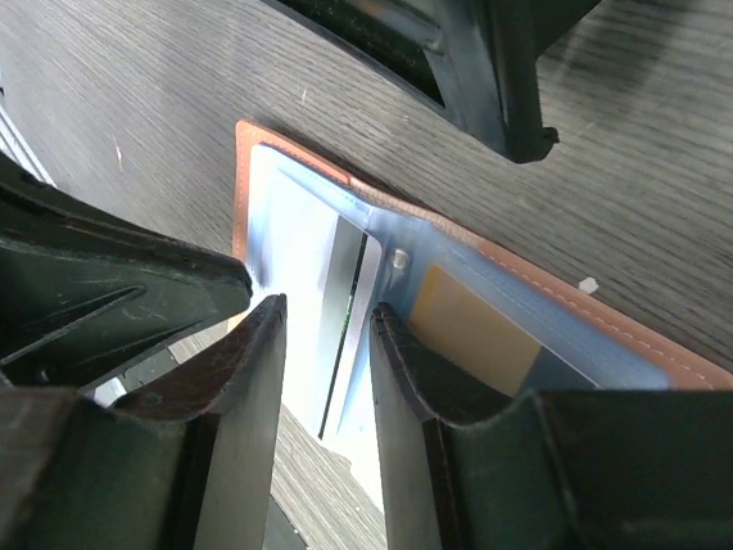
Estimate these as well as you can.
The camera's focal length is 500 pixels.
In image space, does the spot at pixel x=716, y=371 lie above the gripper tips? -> No.
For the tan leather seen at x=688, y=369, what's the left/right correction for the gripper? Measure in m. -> 0.069 metres to the right.
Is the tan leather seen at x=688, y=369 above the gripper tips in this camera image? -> No.
